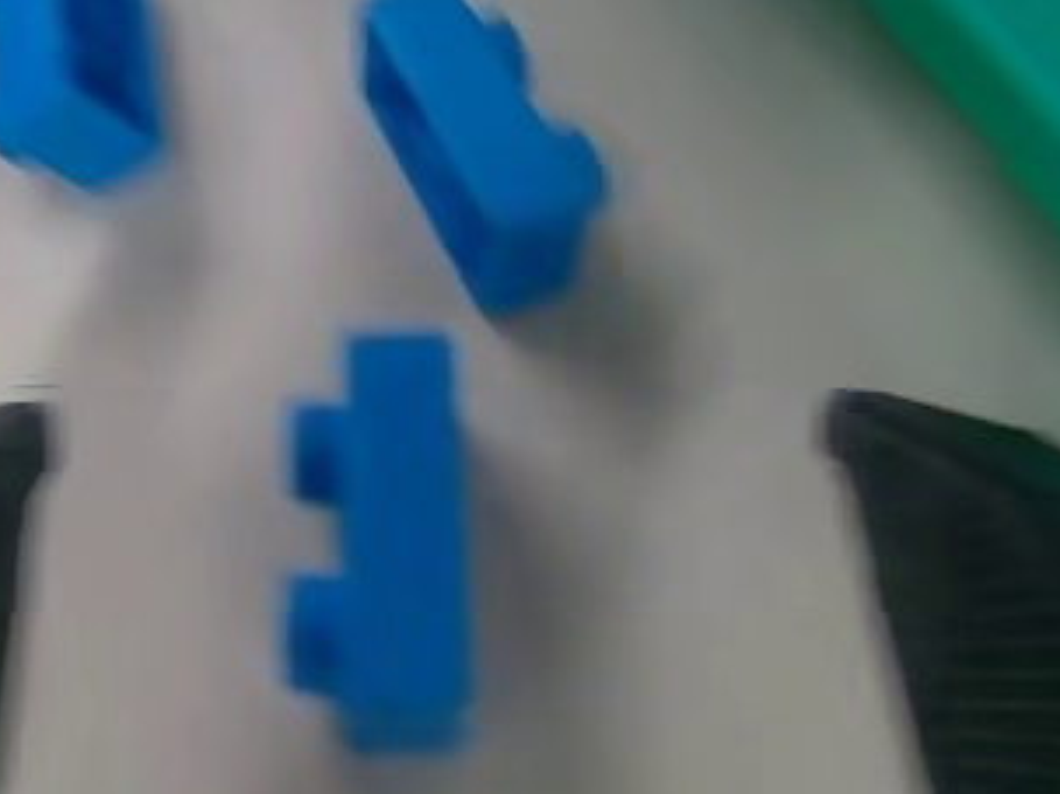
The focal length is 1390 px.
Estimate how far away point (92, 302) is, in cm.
13.3
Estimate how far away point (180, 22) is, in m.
0.151
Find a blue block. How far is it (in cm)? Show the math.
Location: (379, 638)
Endpoints: (381, 337), (381, 753)
Size in pixels = 753 - 337 = 416 px
Real size ≈ 3.2 cm
Distance from the camera = focal length * real size / size in pixels = 1390 * 3.2 / 416 = 10.7 cm
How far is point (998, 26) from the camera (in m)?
0.112
